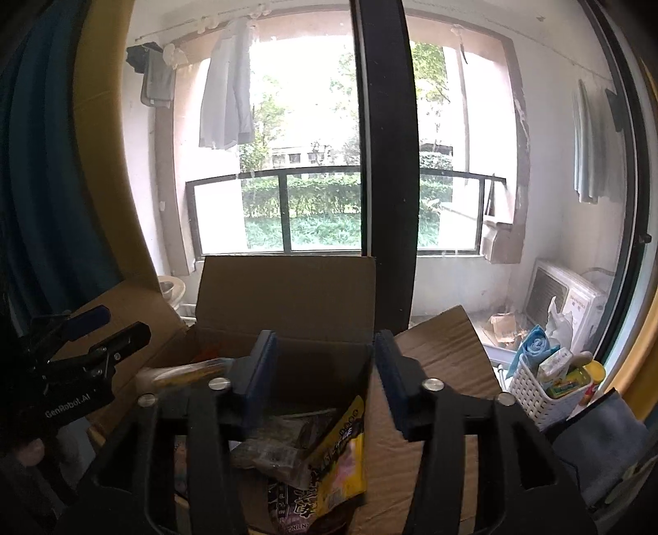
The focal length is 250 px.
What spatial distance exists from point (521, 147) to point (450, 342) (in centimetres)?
201.0

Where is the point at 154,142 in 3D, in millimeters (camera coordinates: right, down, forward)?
(-1234, -917, 1348)

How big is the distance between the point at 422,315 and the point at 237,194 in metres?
1.740

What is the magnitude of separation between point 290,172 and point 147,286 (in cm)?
151.5

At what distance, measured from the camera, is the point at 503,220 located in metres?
1.619

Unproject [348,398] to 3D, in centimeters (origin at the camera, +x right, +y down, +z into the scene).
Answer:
(3.3, 18.3, 32.9)

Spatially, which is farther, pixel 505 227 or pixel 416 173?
pixel 505 227

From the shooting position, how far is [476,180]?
1638 millimetres

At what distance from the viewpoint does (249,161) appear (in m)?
1.629

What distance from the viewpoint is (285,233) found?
71.99 inches

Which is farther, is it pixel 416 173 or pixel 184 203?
pixel 184 203

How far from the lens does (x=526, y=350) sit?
23.5cm

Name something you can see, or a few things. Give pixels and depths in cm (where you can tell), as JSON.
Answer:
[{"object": "folded blue cloth", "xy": [609, 445]}, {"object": "yellow-and-black bag", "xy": [341, 453], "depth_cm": 19.6}, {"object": "white basket", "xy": [535, 391]}]

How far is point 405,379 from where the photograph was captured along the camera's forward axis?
0.263ft

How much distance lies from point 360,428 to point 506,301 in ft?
7.354

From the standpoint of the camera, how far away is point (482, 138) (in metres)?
1.480

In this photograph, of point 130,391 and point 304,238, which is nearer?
point 130,391

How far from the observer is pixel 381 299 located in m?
0.359
